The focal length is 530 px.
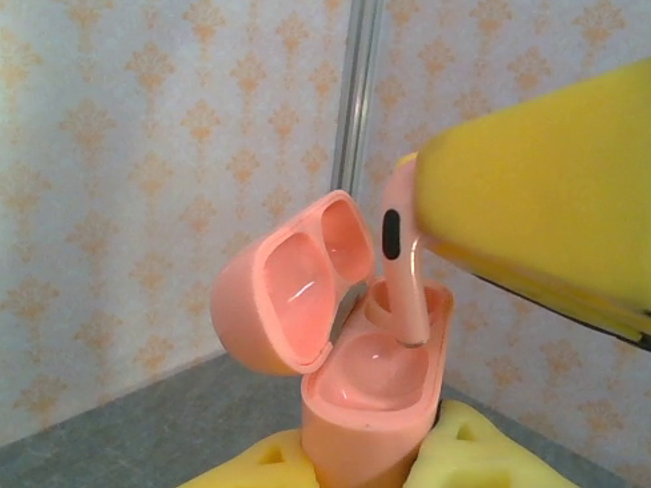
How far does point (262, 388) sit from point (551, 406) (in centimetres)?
41.5

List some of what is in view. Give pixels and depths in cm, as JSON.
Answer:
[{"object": "open coral charging case", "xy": [364, 430], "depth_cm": 7.2}, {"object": "coral earbud", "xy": [397, 244], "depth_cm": 8.4}]

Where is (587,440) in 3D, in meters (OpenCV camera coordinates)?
(0.368, 0.276, 0.704)

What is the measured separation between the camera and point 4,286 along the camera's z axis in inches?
21.92

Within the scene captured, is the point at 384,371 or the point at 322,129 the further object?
the point at 322,129

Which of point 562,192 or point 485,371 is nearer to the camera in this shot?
point 562,192

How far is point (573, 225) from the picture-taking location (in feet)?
0.221

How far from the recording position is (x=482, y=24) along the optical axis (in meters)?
0.700

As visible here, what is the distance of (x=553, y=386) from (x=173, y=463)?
0.515m

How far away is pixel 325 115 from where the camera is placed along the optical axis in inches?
32.67

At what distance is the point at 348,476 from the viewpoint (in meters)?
0.075

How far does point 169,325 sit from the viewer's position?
0.733 meters

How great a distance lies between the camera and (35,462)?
571mm

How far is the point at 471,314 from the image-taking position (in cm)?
79.3

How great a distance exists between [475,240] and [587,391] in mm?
733

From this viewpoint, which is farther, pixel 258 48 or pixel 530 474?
pixel 258 48

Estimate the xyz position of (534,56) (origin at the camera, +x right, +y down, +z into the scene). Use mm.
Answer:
(269, -242, 662)

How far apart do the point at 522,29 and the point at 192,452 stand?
0.663m
